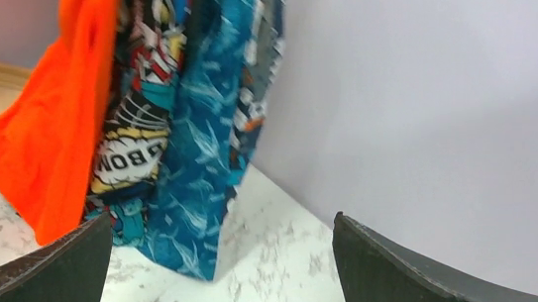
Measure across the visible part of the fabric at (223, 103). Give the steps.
Actual size ≈ 11.3 cm
Endpoints: (177, 93), (262, 112)
Size in the image = √((262 − 177)² + (112 − 93)²) = 87 px
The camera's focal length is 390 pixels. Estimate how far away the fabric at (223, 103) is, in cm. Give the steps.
Distance = focal length × actual size ÷ size in the image = 390 × 11.3 ÷ 87 = 50.7 cm
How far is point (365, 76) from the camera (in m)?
0.664
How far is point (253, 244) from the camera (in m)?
0.714
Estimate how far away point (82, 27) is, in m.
0.451
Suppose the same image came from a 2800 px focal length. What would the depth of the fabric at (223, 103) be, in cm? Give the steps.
Distance = focal length × actual size ÷ size in the image = 2800 × 11.3 ÷ 87 = 363.7 cm
